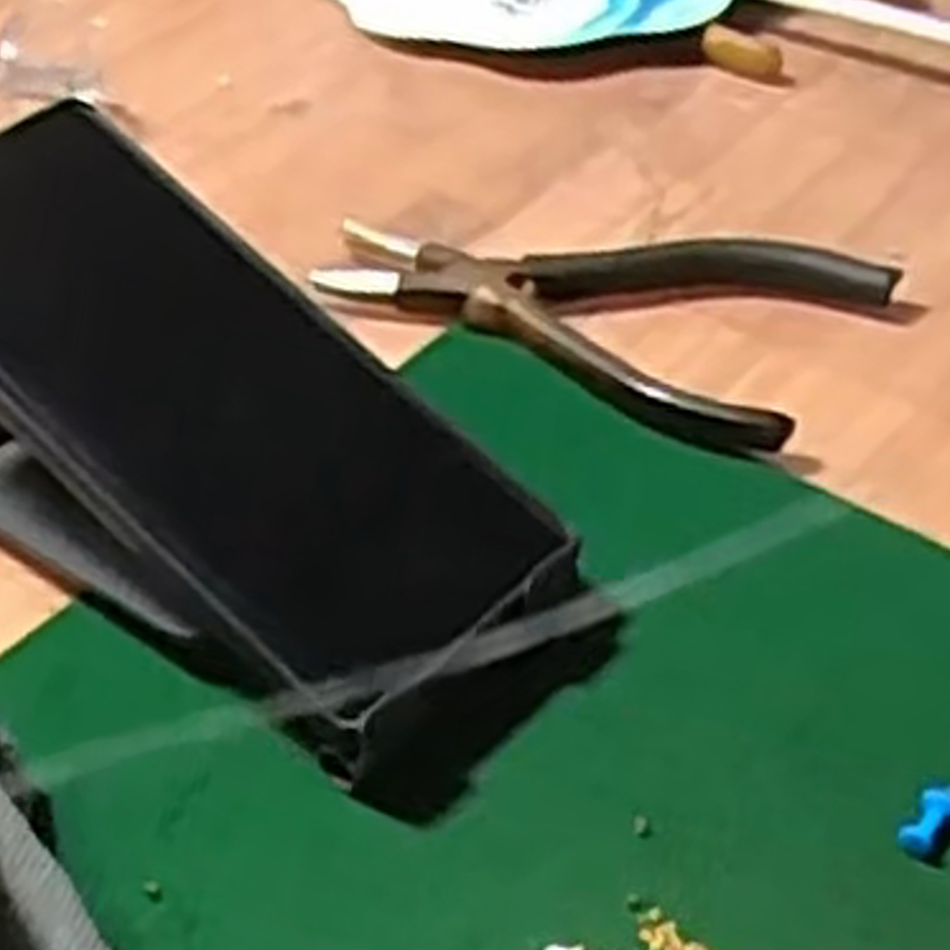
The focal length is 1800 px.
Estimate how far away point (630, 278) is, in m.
0.477
